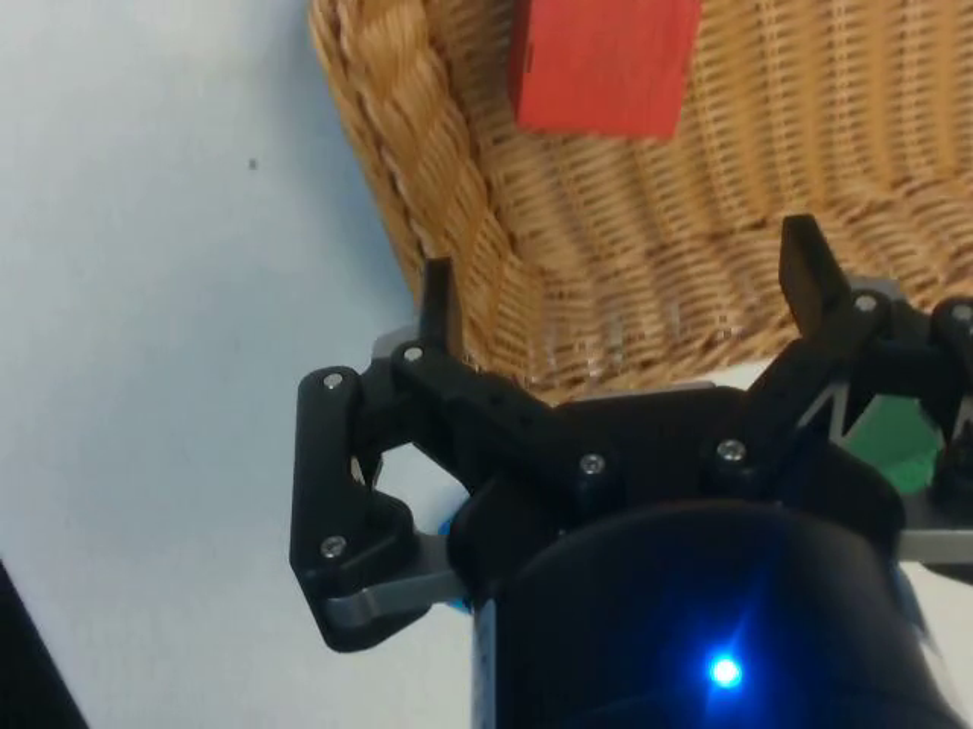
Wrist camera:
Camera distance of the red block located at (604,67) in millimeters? 274
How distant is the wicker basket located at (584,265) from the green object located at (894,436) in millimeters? 165
